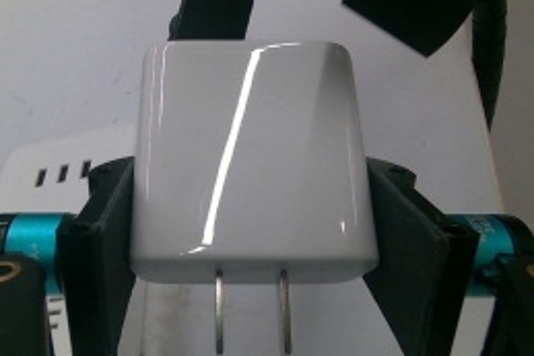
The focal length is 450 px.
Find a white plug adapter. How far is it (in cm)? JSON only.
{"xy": [252, 192], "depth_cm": 8.9}
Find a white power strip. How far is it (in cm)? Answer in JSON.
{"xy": [44, 178], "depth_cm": 25.4}
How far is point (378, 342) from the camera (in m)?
0.18
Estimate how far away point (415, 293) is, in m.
0.08
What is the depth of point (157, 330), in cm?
21.1
